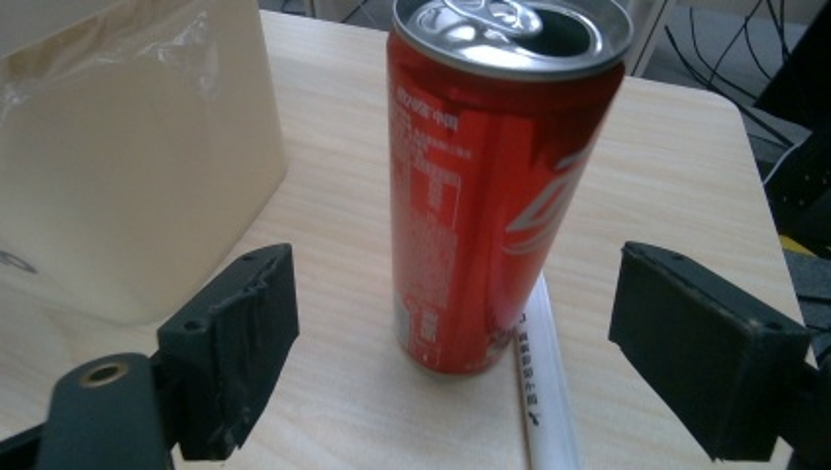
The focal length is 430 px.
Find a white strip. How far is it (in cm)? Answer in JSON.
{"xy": [549, 429], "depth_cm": 17.1}
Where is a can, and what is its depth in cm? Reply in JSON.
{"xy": [506, 67], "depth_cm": 8.3}
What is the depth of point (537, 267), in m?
0.142
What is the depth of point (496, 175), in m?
0.100
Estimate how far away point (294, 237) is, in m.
0.242
